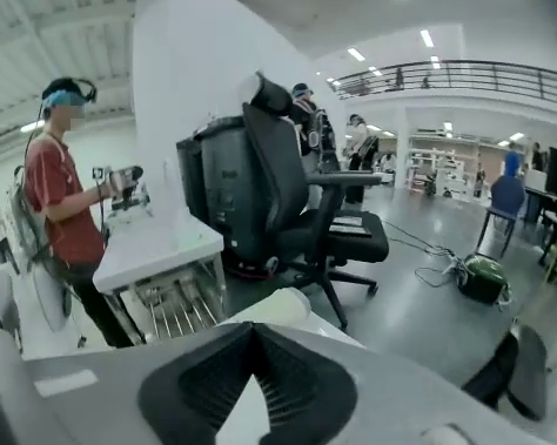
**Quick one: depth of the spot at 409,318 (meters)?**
The camera is 0.798 meters from the spot at 409,318.

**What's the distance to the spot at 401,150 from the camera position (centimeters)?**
About 425.7 centimeters.

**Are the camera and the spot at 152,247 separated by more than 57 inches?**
No.

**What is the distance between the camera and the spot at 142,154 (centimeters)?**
Approximately 95.5 centimeters.

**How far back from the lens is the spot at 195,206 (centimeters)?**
Close to 137.3 centimeters.

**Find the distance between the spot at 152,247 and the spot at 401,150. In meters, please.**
That's roughly 5.672 meters.

